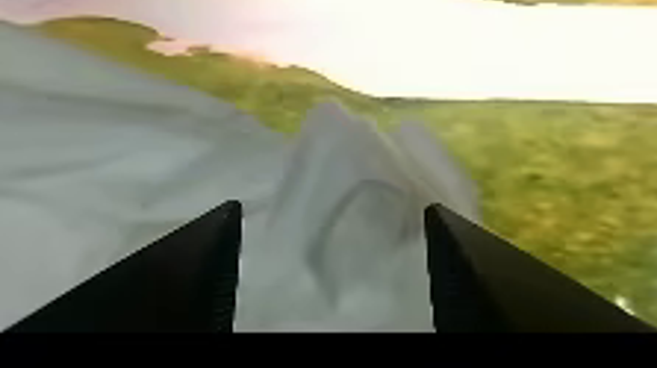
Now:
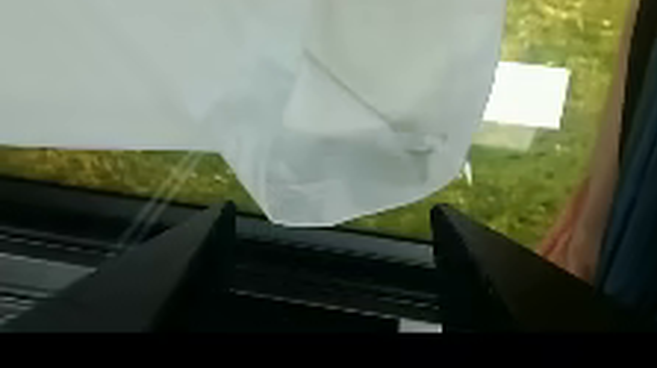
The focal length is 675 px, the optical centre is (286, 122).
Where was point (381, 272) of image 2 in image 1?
out of view
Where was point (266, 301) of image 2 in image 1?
out of view
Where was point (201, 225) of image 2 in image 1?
on the gripper
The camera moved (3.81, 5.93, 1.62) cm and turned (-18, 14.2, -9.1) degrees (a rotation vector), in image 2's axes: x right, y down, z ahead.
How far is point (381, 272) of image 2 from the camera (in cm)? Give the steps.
Match in image 1: out of view, so can't triangulate
Depth ≈ 33.8 cm
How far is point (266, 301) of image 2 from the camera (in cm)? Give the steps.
Match in image 1: out of view, so can't triangulate
Depth ≈ 35.3 cm
